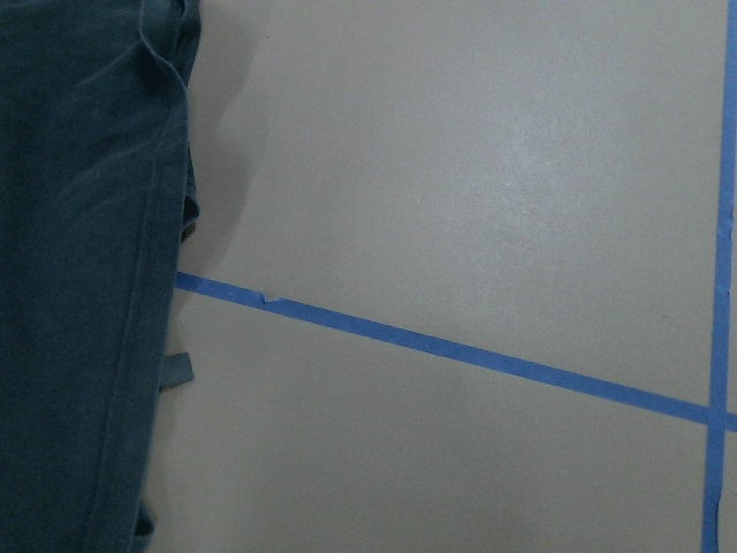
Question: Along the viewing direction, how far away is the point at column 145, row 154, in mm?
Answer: The depth is 325 millimeters.

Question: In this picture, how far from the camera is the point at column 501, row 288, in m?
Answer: Its depth is about 0.318 meters.

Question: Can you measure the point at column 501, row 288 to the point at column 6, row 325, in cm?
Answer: ~27.9 centimeters

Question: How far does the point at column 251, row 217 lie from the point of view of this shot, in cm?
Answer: Maybe 33.0 centimeters.

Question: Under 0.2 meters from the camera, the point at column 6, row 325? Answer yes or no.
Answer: No.

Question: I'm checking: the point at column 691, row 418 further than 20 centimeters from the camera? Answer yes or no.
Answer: Yes.

